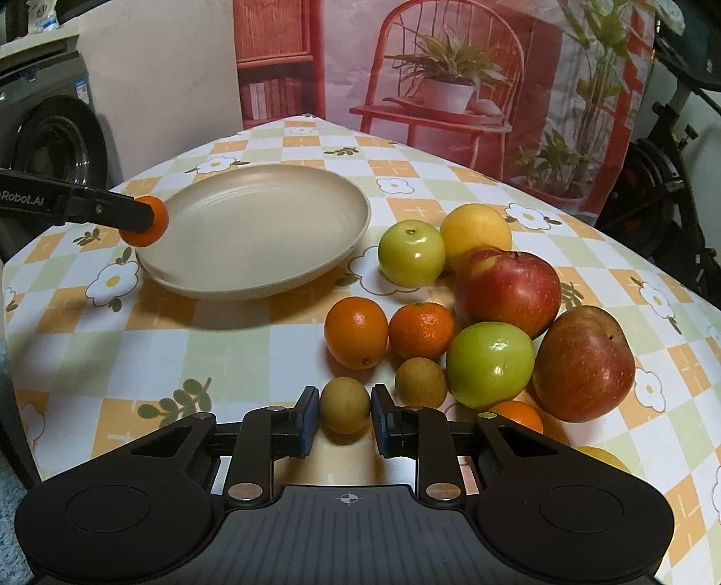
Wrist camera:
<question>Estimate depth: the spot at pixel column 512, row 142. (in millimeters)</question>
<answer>Approx. 796 mm</answer>
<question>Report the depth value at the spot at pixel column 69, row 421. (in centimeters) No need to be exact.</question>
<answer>Approx. 15 cm</answer>
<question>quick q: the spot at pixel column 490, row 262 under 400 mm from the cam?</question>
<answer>Yes</answer>
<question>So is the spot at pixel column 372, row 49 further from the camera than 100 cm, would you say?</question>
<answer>No</answer>
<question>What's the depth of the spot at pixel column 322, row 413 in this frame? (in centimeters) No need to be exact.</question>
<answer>Approx. 14 cm</answer>
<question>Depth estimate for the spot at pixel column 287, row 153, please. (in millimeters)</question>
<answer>Approx. 413 mm</answer>
